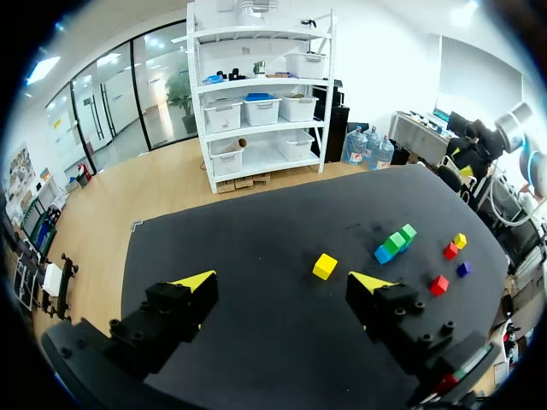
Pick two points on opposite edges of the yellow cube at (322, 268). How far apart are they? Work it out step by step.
True size ~ 3.9 cm
Edges: (318, 276), (330, 256)
Apparent size = sqrt((330 - 318)**2 + (276 - 256)**2) = 23 px
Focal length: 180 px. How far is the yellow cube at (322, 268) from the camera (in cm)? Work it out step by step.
Depth = focal length * true size / apparent size = 180 * 3.9 / 23 = 30.5 cm
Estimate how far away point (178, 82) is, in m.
1.88
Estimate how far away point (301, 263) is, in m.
0.32
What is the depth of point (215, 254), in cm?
33.0
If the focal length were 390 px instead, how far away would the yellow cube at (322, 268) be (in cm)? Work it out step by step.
Depth = focal length * true size / apparent size = 390 * 3.9 / 23 = 66.1 cm
